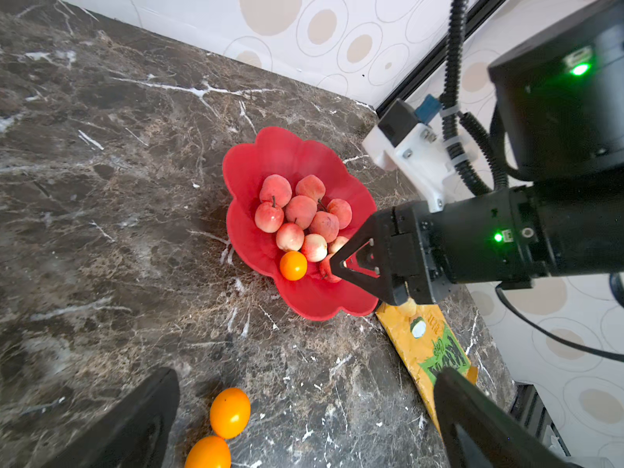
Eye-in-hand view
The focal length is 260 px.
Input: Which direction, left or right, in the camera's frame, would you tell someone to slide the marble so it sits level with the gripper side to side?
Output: right
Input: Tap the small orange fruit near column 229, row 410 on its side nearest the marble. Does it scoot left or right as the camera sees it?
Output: right
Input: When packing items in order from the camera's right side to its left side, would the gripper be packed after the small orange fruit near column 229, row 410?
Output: no
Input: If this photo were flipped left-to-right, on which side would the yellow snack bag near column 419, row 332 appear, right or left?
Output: left
